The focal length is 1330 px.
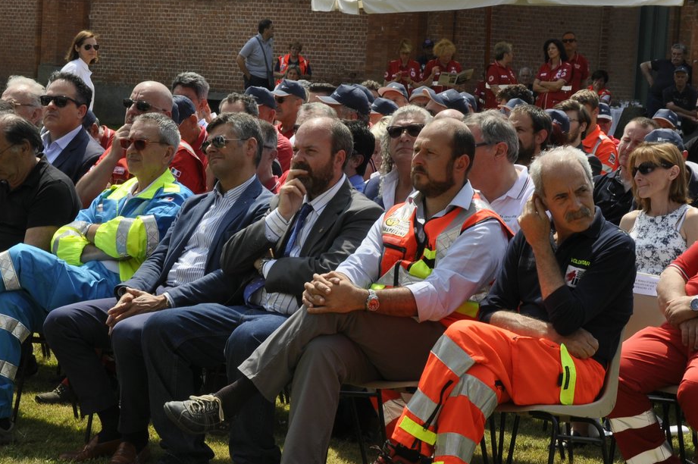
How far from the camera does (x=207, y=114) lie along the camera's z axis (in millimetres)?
10180

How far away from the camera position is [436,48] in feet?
61.3

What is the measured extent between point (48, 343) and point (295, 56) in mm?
13867

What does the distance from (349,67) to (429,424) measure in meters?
16.5

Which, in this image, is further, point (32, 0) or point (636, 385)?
point (32, 0)

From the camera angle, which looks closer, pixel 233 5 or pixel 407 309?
pixel 407 309

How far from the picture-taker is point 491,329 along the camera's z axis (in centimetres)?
521

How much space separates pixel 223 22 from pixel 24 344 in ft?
54.1

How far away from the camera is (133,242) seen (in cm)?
692

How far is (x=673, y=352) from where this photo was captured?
6044mm

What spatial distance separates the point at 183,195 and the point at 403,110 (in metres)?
1.29

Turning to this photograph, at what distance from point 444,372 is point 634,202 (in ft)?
8.97

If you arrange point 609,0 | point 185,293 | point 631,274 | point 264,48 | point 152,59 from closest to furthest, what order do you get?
point 631,274
point 185,293
point 609,0
point 264,48
point 152,59

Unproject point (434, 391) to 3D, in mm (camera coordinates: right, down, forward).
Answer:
(325, 609, 5101)

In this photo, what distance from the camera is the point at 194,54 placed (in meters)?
23.2

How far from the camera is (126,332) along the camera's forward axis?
6.16 m

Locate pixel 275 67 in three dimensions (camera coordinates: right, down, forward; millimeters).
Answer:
(-1172, -2629, 21123)

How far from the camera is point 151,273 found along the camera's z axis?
6.72 metres

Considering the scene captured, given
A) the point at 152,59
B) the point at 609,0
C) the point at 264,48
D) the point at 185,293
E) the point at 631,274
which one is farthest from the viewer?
the point at 152,59

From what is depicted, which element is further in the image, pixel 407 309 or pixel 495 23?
pixel 495 23

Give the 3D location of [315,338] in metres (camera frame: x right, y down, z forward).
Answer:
(-0.14, 0.44, 5.52)

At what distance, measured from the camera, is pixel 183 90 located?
9.93 metres

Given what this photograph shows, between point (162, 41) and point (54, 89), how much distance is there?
15.6m
